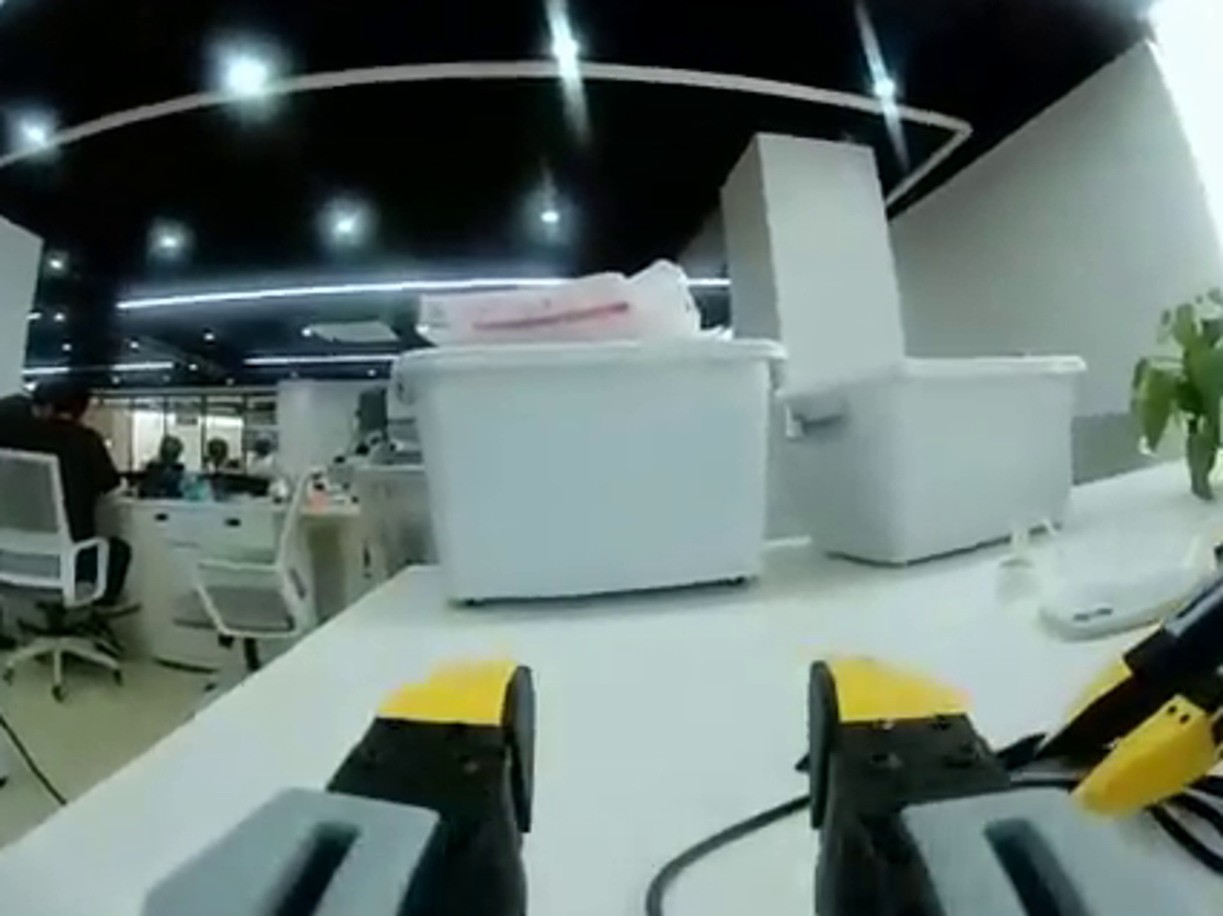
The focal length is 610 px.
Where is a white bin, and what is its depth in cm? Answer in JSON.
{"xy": [592, 469], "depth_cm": 63.2}
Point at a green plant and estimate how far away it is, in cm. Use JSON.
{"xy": [1167, 397], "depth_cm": 72.0}
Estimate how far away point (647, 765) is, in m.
0.25
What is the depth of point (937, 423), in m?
0.68
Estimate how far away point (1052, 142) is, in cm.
275.1
